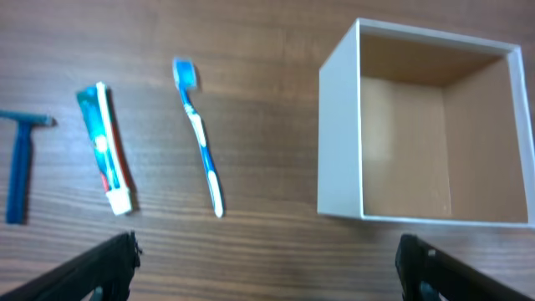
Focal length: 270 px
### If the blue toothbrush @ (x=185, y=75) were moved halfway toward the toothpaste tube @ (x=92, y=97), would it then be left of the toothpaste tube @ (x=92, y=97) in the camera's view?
no

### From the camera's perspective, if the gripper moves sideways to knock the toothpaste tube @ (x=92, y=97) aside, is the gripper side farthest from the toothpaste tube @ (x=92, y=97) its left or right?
right

